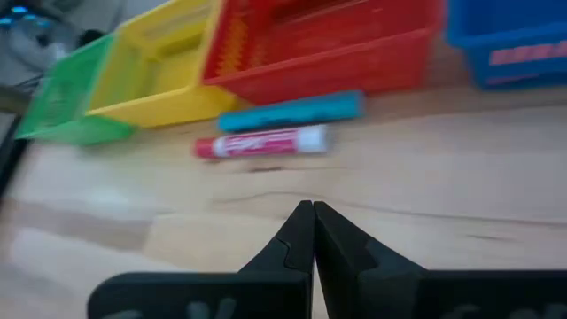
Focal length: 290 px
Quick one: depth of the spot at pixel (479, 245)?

Approx. 0.140 m.

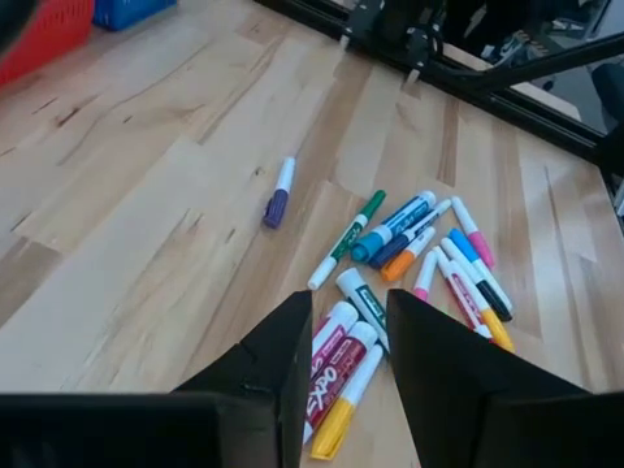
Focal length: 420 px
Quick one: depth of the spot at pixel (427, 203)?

Approx. 0.393 m.

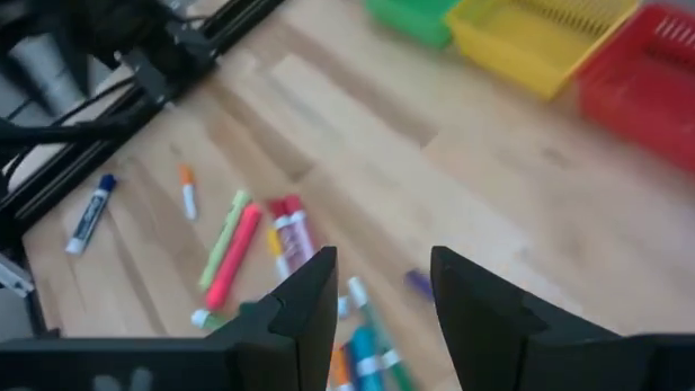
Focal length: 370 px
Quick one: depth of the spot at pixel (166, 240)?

Approx. 0.476 m.

